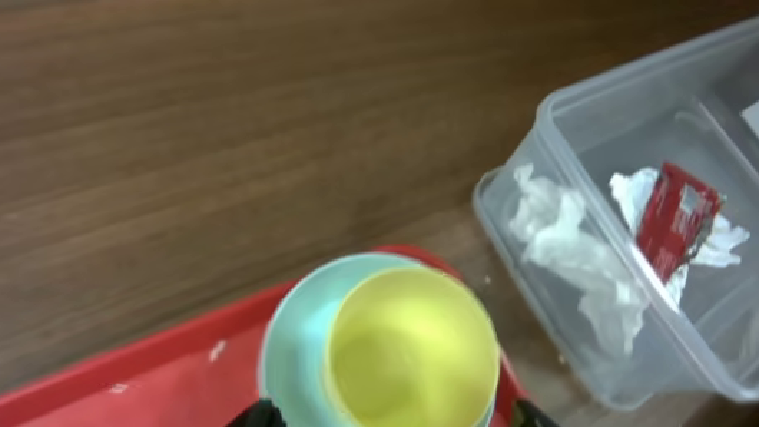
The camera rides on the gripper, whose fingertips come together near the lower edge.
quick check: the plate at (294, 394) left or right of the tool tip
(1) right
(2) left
(2) left
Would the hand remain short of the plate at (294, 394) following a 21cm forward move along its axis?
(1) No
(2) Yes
(1) No
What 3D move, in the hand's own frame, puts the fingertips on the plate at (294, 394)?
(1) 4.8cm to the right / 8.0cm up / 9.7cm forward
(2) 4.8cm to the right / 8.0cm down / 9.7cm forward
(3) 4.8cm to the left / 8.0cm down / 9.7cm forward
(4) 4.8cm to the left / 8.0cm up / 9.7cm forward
(3) 4.8cm to the left / 8.0cm down / 9.7cm forward
